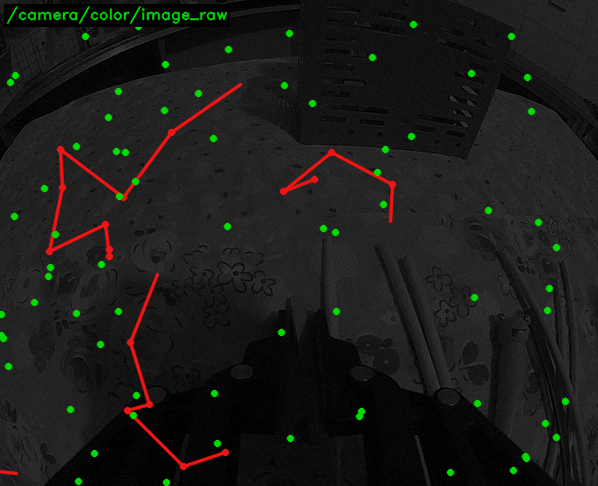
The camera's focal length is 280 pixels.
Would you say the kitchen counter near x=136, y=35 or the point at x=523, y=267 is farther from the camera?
the kitchen counter near x=136, y=35
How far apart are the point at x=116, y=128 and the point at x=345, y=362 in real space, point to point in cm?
29.1 cm
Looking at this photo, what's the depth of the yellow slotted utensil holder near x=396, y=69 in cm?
15.4 cm
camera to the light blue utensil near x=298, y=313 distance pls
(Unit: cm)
12.4 cm
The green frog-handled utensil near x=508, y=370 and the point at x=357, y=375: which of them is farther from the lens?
the green frog-handled utensil near x=508, y=370
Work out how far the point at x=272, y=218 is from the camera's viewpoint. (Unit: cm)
16.0 cm
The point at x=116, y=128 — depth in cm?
22.5 cm
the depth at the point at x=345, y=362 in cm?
7.9 cm
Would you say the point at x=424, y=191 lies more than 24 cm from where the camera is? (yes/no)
no
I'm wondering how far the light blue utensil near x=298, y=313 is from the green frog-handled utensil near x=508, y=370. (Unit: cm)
11.1 cm
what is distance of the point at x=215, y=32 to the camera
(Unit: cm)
75.8 cm
